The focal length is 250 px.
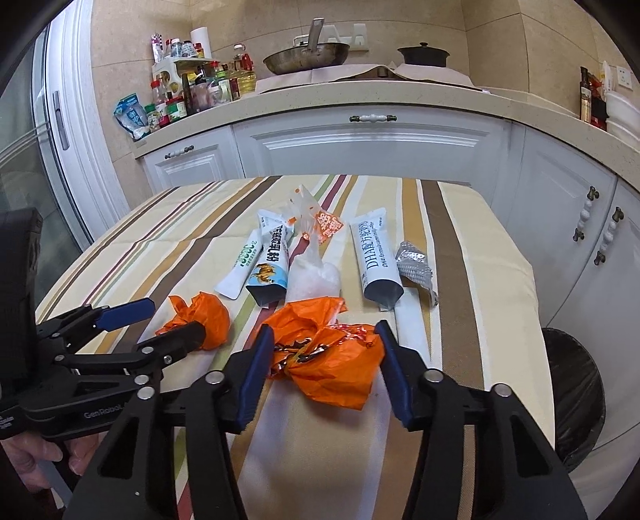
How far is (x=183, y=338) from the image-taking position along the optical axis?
0.410 feet

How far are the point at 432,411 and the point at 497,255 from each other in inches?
8.48

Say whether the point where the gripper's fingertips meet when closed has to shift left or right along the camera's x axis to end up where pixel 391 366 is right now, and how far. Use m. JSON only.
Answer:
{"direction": "right", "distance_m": 0.026}

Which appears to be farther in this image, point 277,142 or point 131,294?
point 277,142

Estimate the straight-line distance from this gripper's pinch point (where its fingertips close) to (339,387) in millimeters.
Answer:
33

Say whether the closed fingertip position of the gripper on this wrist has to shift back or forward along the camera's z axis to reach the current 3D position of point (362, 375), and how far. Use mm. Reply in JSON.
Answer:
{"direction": "back", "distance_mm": 30}

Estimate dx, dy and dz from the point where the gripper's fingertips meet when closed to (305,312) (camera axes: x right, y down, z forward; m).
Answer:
(-0.012, -0.011, 0.013)

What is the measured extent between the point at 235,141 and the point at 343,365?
70.4cm

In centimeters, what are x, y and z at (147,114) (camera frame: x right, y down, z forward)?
(-59.5, -52.3, 54.4)

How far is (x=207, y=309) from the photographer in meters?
0.158

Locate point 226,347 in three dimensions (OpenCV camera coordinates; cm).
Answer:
(-7.4, 5.9, 17.1)

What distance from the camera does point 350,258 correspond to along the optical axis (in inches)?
9.18

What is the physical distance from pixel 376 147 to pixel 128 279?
2.038 feet

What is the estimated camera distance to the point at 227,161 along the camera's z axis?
648 millimetres

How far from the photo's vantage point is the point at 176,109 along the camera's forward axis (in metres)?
0.572

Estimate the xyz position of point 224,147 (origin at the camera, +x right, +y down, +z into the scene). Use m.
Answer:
(-0.291, -0.357, 0.618)

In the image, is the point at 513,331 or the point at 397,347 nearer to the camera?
the point at 397,347

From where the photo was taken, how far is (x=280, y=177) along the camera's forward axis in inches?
17.67

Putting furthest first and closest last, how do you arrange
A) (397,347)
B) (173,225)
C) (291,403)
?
(173,225), (291,403), (397,347)

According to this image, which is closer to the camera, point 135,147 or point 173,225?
point 173,225

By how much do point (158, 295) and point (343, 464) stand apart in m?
0.239

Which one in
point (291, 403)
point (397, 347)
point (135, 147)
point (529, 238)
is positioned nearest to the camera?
point (397, 347)

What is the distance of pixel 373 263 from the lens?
17.8 cm

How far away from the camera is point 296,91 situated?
492 mm

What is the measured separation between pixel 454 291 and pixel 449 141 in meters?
0.558

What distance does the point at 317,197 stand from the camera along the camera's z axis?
35.1cm

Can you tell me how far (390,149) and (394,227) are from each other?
0.427 meters
